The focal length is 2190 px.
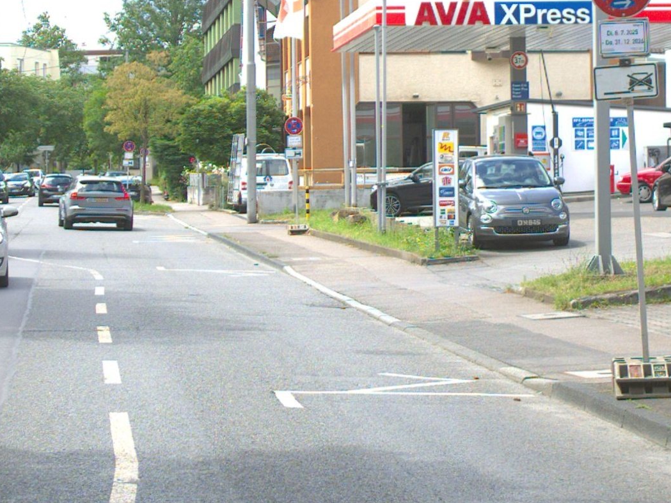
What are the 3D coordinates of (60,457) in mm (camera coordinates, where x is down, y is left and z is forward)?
(1089, 1461, 11606)

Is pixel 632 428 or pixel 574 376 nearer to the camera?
pixel 632 428

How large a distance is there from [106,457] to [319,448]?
125 centimetres

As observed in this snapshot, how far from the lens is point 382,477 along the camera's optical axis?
440 inches

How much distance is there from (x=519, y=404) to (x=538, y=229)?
813 inches

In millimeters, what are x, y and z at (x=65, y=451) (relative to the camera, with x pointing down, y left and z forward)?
(1083, 1470, 11918)

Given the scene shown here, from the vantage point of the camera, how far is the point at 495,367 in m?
18.1

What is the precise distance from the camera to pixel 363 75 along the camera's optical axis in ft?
205

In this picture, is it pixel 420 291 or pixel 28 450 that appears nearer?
pixel 28 450

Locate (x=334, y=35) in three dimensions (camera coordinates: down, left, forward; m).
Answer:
(-7.25, 0.01, 73.97)

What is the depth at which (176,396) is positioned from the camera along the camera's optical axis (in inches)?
589

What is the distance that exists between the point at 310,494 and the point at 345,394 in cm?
511

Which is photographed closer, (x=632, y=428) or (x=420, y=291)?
(x=632, y=428)

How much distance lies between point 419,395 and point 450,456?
3.40 meters

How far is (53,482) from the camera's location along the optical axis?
35.3 feet

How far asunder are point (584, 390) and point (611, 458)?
2.98m

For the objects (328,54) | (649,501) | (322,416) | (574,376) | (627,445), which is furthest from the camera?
(328,54)

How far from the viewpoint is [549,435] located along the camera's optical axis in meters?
13.4

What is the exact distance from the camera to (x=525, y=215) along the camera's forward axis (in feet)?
116

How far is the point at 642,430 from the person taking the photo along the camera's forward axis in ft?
45.0

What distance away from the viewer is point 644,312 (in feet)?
75.6

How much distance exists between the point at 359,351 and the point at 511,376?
2.44 meters

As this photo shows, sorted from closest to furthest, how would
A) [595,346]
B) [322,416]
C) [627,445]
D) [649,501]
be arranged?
[649,501] → [627,445] → [322,416] → [595,346]
